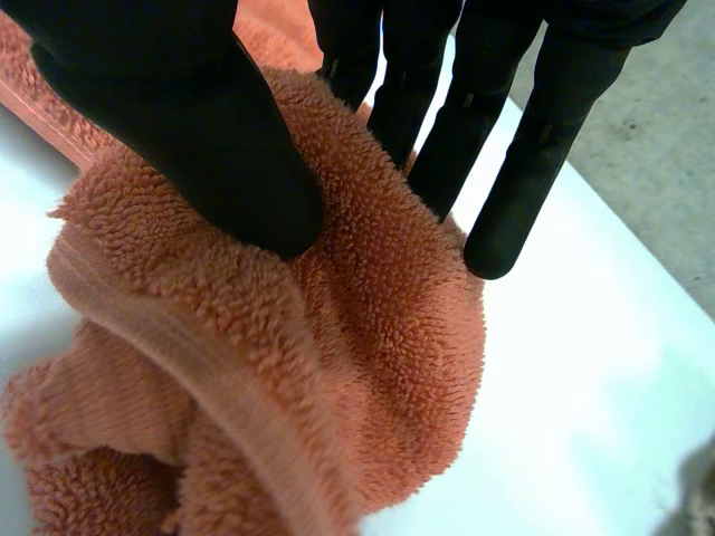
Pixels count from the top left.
**Question:** Which is closer: point (x=601, y=312), point (x=512, y=306)? Tell me briefly.
**Answer:** Point (x=512, y=306) is closer.

**Question:** Work out how far point (x=579, y=475) is from the camera's viewpoint. No need to be exact. Tell me briefly.
**Answer:** Roughly 209 mm from the viewpoint.

**Question:** Which has the larger distance to the camera, point (x=698, y=294) or point (x=535, y=228)? Tell me briefly.
**Answer:** Point (x=698, y=294) is more distant.

**Question:** How far away from the viewer does point (x=551, y=467) sit? No need to be exact. Tell me briefly.
**Answer:** The camera is 201 mm from point (x=551, y=467).

**Question:** Given 200 mm, is point (x=592, y=274) nearer the camera than that?
**Answer:** no

**Question:** Report the point-to-point distance between point (x=579, y=475) and point (x=592, y=274). No need to be exact. Tell me briefly.
**Answer:** Somewhere around 211 mm.

**Question:** how far is it point (x=698, y=294) to point (x=512, y=306)
No need to be exact. Tell me briefly.
**Answer:** About 409 mm, straight-line.

**Question:** Using depth, how far is point (x=535, y=228) from point (x=551, y=467)? No need to be exact. Tell me briefly.
**Answer:** I get 208 mm.

